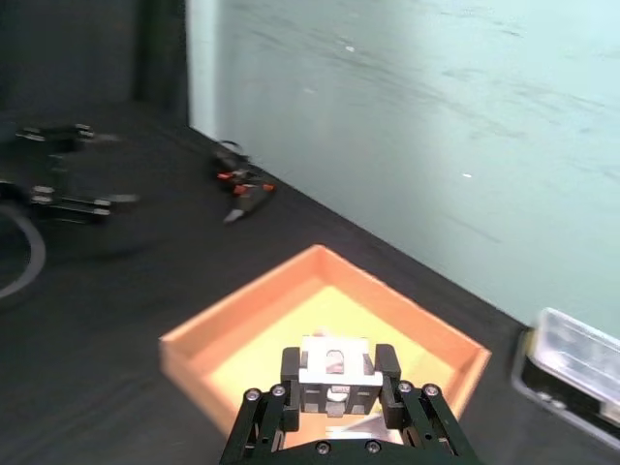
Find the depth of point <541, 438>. Around 32.9 centimeters.
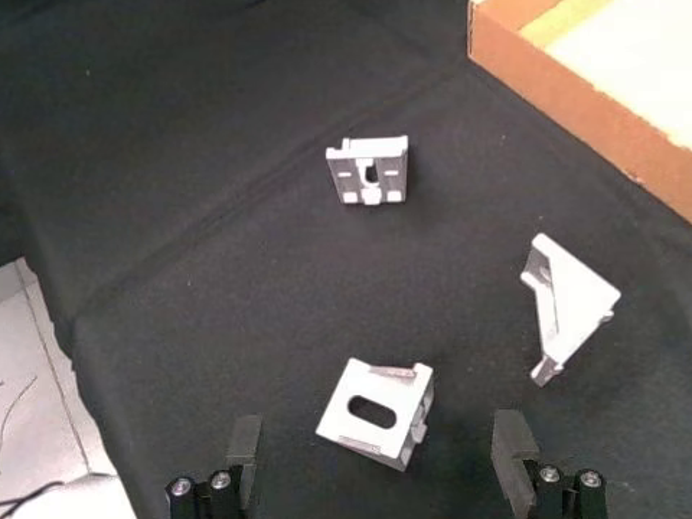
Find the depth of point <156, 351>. Around 27.3 centimeters.
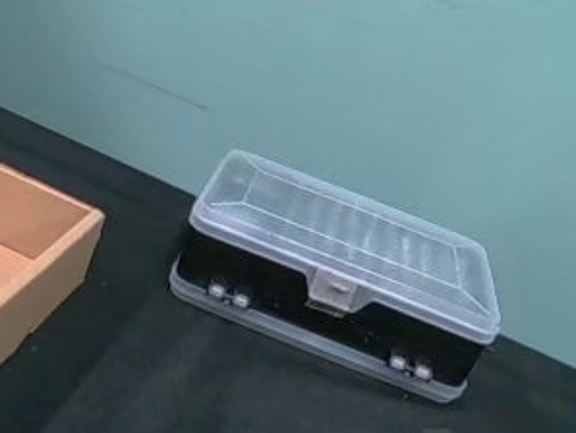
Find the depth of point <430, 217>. Around 72.8 centimeters.
